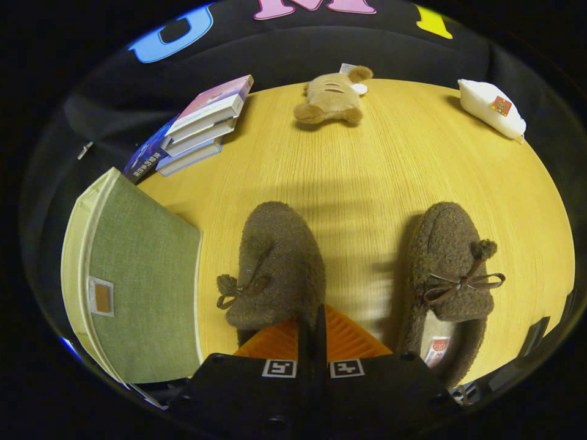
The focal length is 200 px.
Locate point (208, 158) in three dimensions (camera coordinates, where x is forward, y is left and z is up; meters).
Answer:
(0.380, 0.181, 0.148)

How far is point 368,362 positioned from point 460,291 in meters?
0.105

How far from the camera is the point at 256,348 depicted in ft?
0.265

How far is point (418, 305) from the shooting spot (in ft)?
0.404

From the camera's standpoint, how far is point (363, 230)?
0.223 metres

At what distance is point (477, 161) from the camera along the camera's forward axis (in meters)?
0.210

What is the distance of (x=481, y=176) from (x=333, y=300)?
302mm

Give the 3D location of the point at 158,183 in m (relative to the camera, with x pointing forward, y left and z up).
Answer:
(0.399, 0.329, 0.104)

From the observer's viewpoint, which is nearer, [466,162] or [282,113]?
[466,162]

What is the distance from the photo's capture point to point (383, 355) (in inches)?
2.33

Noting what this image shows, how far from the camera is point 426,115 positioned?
11.18 inches

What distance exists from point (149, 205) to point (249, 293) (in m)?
0.170

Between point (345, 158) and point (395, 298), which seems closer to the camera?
point (395, 298)

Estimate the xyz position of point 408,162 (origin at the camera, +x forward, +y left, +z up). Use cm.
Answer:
(24.6, -16.4, 9.9)

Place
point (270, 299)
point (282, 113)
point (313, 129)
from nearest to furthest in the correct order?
point (270, 299), point (313, 129), point (282, 113)

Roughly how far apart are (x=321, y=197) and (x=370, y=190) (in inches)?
2.54

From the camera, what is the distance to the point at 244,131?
391 millimetres

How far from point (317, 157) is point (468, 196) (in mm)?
235

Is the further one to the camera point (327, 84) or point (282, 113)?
point (282, 113)

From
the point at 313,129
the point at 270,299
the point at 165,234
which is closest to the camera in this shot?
the point at 270,299

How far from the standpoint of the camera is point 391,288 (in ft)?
0.602

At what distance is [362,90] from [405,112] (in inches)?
4.80

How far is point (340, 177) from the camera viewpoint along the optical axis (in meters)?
0.265
